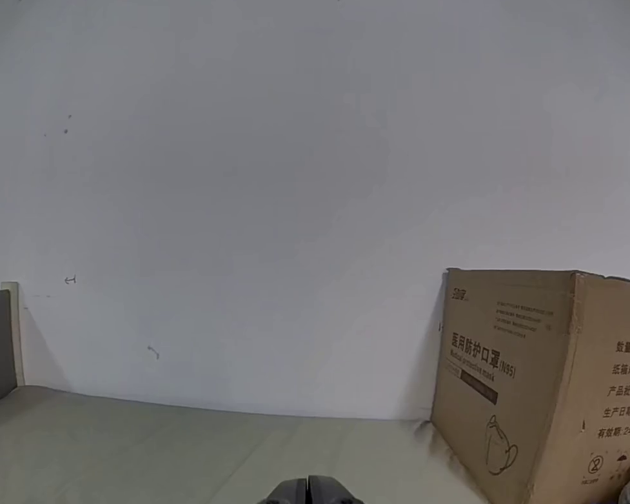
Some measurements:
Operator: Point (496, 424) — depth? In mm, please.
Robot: About 679 millimeters
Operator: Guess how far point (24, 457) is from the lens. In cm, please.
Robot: About 57.7 centimeters
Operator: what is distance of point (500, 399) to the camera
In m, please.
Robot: About 0.687 meters
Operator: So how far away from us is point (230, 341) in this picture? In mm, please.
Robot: About 1107 millimeters
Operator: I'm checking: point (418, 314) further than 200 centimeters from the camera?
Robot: No
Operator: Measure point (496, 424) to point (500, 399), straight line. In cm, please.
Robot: About 5.8 centimeters
